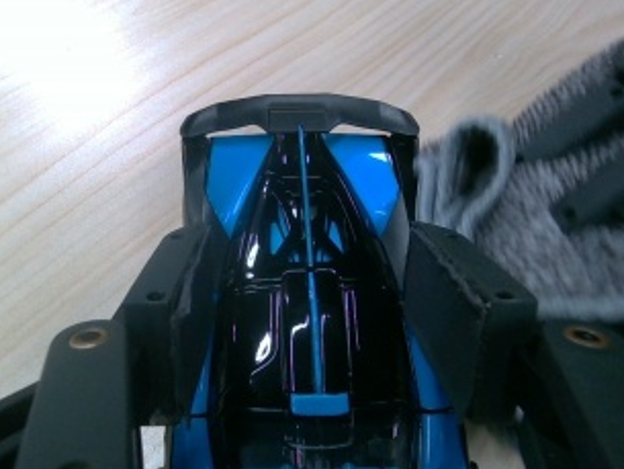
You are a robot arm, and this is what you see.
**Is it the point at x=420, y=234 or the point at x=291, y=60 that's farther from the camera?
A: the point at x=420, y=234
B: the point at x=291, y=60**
B

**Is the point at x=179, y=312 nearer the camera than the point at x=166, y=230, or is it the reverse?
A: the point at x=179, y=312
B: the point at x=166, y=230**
A

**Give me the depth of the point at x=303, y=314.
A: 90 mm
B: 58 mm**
A

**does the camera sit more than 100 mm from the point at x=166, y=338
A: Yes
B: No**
B

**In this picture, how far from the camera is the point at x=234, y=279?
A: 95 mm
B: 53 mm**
A

